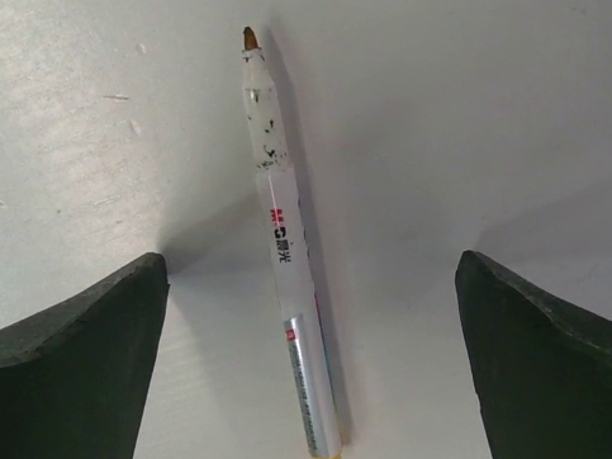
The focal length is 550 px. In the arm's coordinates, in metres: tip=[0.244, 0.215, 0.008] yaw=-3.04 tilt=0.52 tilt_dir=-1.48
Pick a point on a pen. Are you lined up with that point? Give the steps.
Pen: at (275, 173)
Spot straight below the gripper: (312, 257)
Error right in the image ≈ -0.010 m
Error up in the image ≈ 0.024 m
Image right, in the arm's axes = (cos(yaw), sin(yaw)) = (cos(-3.04), sin(-3.04)) = (-0.995, -0.101)
Image up, in the arm's axes = (-sin(yaw), cos(yaw)) = (0.101, -0.995)
Move = error right × image right + error up × image up = -0.010 × (-0.995, -0.101) + 0.024 × (0.101, -0.995) = (0.012, -0.023) m
Target = tip + move = (0.244, 0.215) + (0.012, -0.023) = (0.256, 0.192) m
Length of the move = √(0.012² + (-0.023)²) = 0.026 m
Lined up (within 0.02 m)? 0.026 ≥ 0.02, so no
